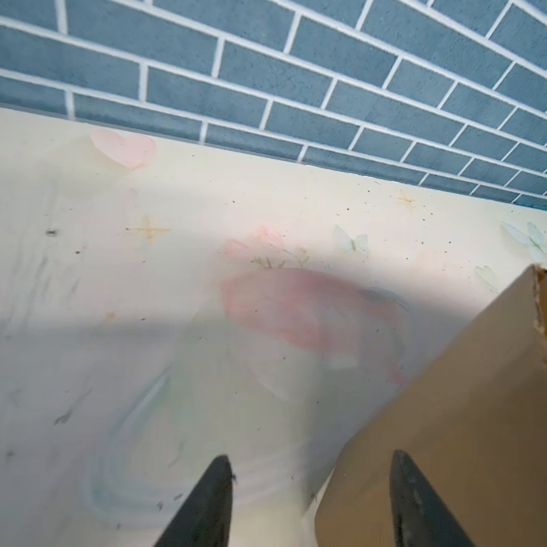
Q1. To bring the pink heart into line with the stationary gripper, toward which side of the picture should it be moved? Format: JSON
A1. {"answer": "right"}

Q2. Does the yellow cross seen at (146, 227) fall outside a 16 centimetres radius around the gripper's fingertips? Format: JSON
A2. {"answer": true}

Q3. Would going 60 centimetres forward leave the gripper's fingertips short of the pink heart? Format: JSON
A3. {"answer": false}

